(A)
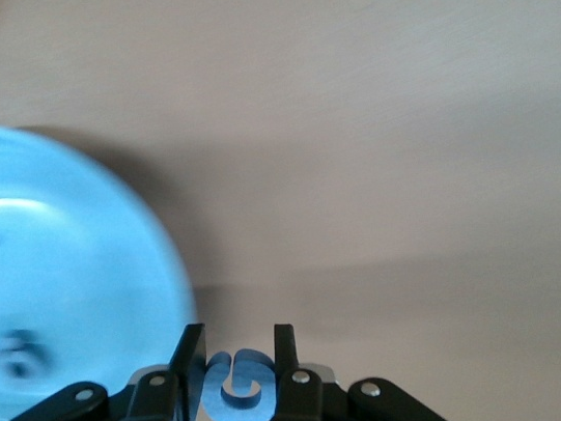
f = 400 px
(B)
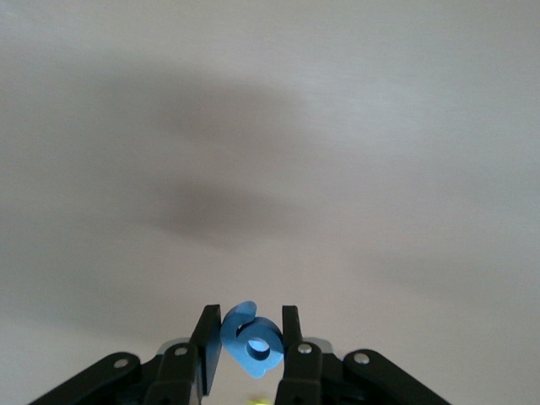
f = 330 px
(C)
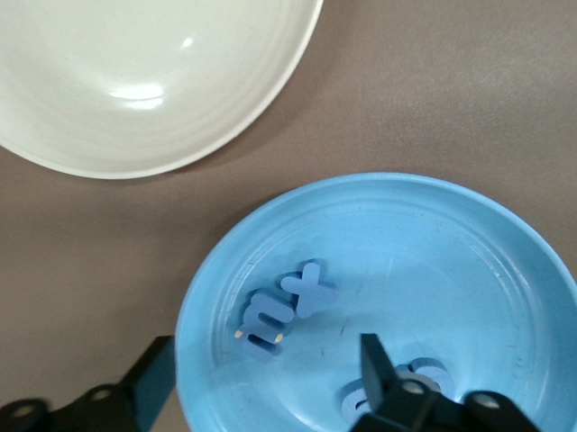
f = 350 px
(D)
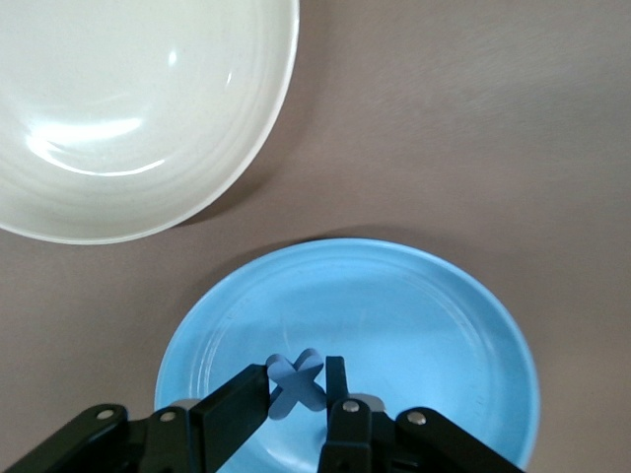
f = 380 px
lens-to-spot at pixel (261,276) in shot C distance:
0.184 m
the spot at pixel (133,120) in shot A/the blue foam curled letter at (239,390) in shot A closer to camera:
The blue foam curled letter at (239,390) in shot A
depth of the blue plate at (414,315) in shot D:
0.206 m
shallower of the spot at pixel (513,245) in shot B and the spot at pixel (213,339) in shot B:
The spot at pixel (213,339) in shot B
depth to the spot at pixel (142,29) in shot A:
0.192 m
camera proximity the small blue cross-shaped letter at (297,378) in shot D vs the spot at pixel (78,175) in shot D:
The small blue cross-shaped letter at (297,378) in shot D
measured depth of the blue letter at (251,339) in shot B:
0.146 m
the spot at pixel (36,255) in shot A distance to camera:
0.210 m
